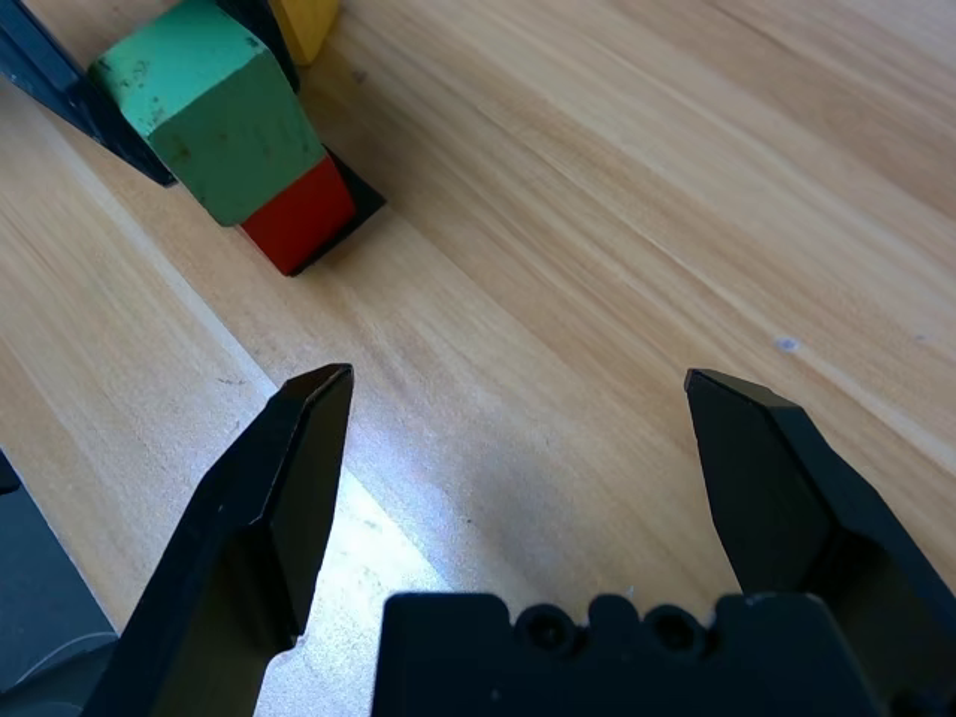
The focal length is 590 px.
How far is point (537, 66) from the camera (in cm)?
25.2
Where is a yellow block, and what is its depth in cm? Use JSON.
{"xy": [300, 30], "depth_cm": 25.1}
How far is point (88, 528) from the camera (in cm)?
20.3
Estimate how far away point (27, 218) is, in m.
0.253
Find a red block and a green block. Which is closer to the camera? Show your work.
Red block: pixel (314, 208), depth ≈ 21.4 cm
Green block: pixel (200, 88), depth ≈ 15.0 cm
Depths: 15.0 < 21.4
Answer: green block
